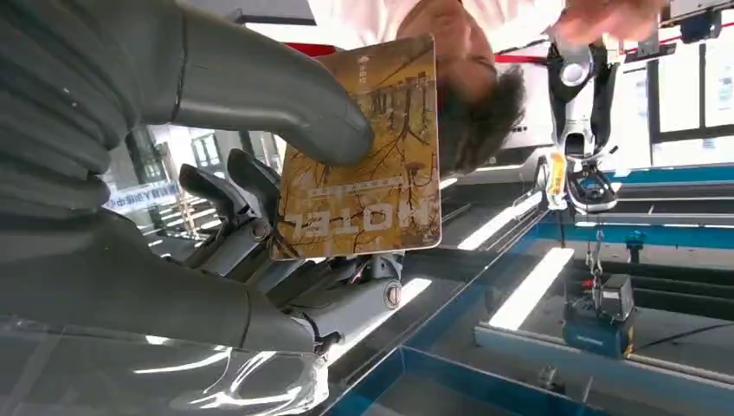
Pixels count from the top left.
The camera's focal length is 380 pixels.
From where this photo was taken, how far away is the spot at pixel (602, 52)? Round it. about 1.5 meters
